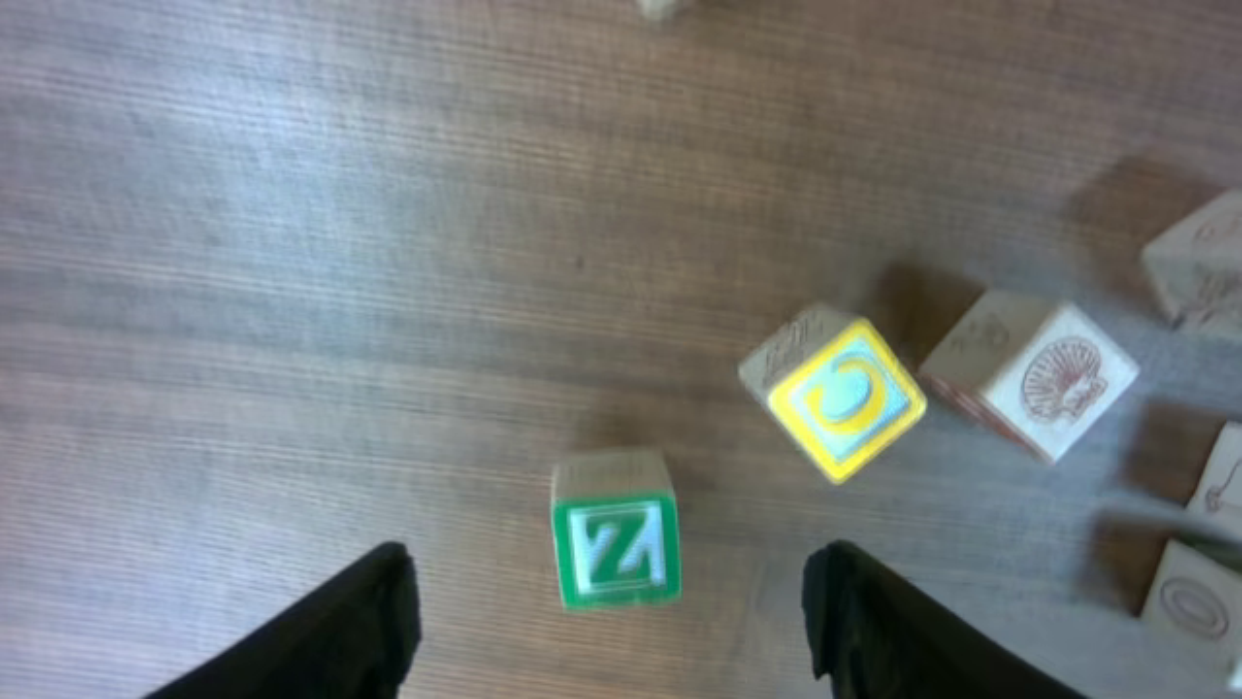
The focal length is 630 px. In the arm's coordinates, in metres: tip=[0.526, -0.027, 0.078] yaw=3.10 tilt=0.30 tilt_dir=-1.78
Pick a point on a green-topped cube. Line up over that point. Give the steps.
Green-topped cube: at (614, 503)
Where the gripper would land: (604, 422)
Gap right in the image ≈ 0.001 m
Gap up in the image ≈ -0.011 m
Image right, in the arm's axes = (cos(yaw), sin(yaw)) = (cos(3.10), sin(3.10)) = (-0.999, 0.042)
Image up, in the arm's axes = (-sin(yaw), cos(yaw)) = (-0.042, -0.999)
Move = gap right · image right + gap up · image up = 0.001 · (-0.999, 0.042) + (-0.011) · (-0.042, -0.999) = (-0.001, 0.011) m
Target = tip + move = (0.526, -0.027) + (-0.001, 0.011) = (0.525, -0.016) m
Distance to move = √((-0.001)² + 0.011²) = 0.011 m
Lined up to begin with (within 0.02 m)? 0.011 < 0.02, so yes
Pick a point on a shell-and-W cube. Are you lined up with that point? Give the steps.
Shell-and-W cube: at (1029, 367)
Where the gripper would land: (604, 422)
Gap right in the image ≈ 0.101 m
Gap up in the image ≈ 0.022 m
Image right, in the arm's axes = (cos(yaw), sin(yaw)) = (cos(3.10), sin(3.10)) = (-0.999, 0.042)
Image up, in the arm's axes = (-sin(yaw), cos(yaw)) = (-0.042, -0.999)
Move = gap right · image right + gap up · image up = 0.101 · (-0.999, 0.042) + 0.022 · (-0.042, -0.999) = (-0.102, -0.018) m
Target = tip + move = (0.526, -0.027) + (-0.102, -0.018) = (0.424, -0.045) m
Distance to move = √((-0.102)² + (-0.018)²) = 0.104 m
Lined up (within 0.02 m)? 0.104 ≥ 0.02, so no
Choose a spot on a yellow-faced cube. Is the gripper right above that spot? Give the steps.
Yellow-faced cube: at (835, 387)
Where the gripper would land: (604, 422)
Gap right in the image ≈ 0.053 m
Gap up in the image ≈ 0.017 m
Image right, in the arm's axes = (cos(yaw), sin(yaw)) = (cos(3.10), sin(3.10)) = (-0.999, 0.042)
Image up, in the arm's axes = (-sin(yaw), cos(yaw)) = (-0.042, -0.999)
Move = gap right · image right + gap up · image up = 0.053 · (-0.999, 0.042) + 0.017 · (-0.042, -0.999) = (-0.054, -0.015) m
Target = tip + move = (0.526, -0.027) + (-0.054, -0.015) = (0.472, -0.042) m
Distance to move = √((-0.054)² + (-0.015)²) = 0.056 m
Lined up (within 0.02 m)? 0.056 ≥ 0.02, so no
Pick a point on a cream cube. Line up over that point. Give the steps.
Cream cube: at (1192, 259)
Where the gripper would land: (604, 422)
Gap right in the image ≈ 0.152 m
Gap up in the image ≈ 0.048 m
Image right, in the arm's axes = (cos(yaw), sin(yaw)) = (cos(3.10), sin(3.10)) = (-0.999, 0.042)
Image up, in the arm's axes = (-sin(yaw), cos(yaw)) = (-0.042, -0.999)
Move = gap right · image right + gap up · image up = 0.152 · (-0.999, 0.042) + 0.048 · (-0.042, -0.999) = (-0.154, -0.042) m
Target = tip + move = (0.526, -0.027) + (-0.154, -0.042) = (0.372, -0.069) m
Distance to move = √((-0.154)² + (-0.042)²) = 0.160 m
Lined up to begin with (within 0.02 m)? 0.160 ≥ 0.02, so no
